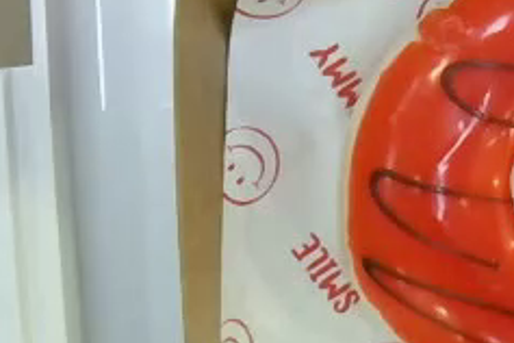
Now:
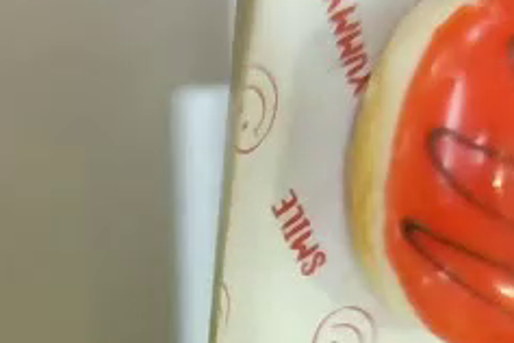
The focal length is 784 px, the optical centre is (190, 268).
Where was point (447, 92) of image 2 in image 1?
moved
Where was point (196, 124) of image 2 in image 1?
out of view
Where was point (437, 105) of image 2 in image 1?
moved
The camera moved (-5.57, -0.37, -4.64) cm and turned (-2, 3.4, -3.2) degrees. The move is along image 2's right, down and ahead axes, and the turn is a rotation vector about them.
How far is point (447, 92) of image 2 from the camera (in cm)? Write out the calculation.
Same point in image 1: it moved, so can't triangulate
Depth ≈ 14.9 cm
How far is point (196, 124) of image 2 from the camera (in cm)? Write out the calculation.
Same point in image 1: out of view, so can't triangulate
Depth ≈ 21.0 cm
